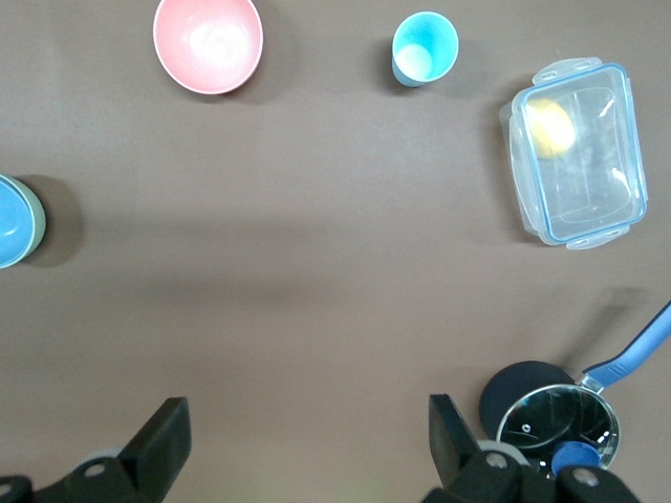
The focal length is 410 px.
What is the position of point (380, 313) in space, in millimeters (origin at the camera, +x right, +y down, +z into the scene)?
(63, 92, 613)

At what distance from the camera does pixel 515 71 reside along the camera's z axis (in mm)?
554

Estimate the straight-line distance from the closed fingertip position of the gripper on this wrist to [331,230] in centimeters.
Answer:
43.8

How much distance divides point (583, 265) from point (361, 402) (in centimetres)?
39.6

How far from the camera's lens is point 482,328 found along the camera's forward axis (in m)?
0.62

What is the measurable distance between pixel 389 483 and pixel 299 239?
43.0cm

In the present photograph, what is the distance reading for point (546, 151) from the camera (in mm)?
533

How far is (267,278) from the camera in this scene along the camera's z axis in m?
0.60

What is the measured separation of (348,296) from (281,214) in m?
0.16

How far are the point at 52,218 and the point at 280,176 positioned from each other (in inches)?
13.41

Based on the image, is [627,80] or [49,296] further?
[49,296]

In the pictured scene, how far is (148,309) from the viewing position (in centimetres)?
61.3

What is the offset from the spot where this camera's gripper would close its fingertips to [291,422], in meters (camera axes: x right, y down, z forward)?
(-0.063, 0.212, 0.482)

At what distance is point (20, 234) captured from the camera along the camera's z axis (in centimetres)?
56.3

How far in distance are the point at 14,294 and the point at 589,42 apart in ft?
2.98

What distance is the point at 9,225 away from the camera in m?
0.56

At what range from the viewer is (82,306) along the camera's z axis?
613 mm

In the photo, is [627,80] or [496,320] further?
[496,320]

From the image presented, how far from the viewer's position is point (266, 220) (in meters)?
0.59

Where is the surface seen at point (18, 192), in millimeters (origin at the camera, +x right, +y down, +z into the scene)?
(-431, -82, 541)

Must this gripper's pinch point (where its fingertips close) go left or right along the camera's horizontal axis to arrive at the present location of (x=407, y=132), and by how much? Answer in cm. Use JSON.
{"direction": "right", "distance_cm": 10.8}

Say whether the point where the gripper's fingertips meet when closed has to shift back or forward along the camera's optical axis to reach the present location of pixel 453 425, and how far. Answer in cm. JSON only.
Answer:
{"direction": "back", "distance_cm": 3.9}

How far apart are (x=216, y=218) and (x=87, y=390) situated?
1.150 feet

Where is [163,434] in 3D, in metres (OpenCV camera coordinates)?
(-0.055, 0.057, 0.126)
